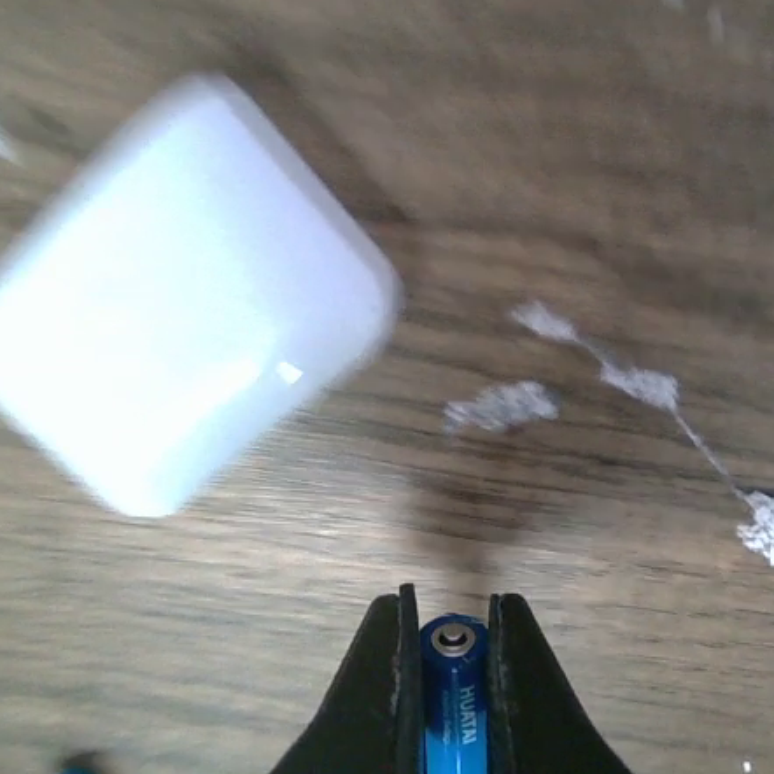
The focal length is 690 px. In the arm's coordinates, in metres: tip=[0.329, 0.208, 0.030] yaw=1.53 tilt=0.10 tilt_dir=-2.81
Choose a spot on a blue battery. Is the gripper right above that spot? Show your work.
Blue battery: at (454, 640)
Where the gripper would land: (484, 637)
Offset right in the picture ~ -0.003 m
Offset up in the picture ~ 0.005 m
Picture right, in the arm's axes = (cos(yaw), sin(yaw)) = (cos(1.53), sin(1.53)) = (0.041, 0.999)
Picture up, in the arm's axes = (-sin(yaw), cos(yaw)) = (-0.999, 0.041)
Move = offset right * picture right + offset up * picture up = -0.003 * (0.041, 0.999) + 0.005 * (-0.999, 0.041) = (-0.005, -0.003) m
New position = tip + move = (0.329, 0.208) + (-0.005, -0.003) = (0.324, 0.205) m
Length of the move = sqrt((-0.005)**2 + (-0.003)**2) = 0.006 m
Lined up (within 0.02 m)? 0.006 < 0.02, so yes
